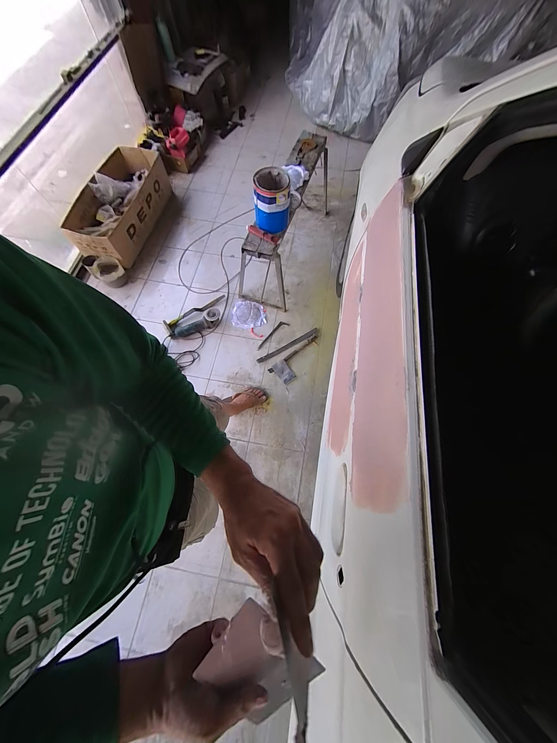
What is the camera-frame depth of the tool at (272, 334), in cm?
155.1
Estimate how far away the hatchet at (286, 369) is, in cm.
148.4
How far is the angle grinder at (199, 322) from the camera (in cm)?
152.3
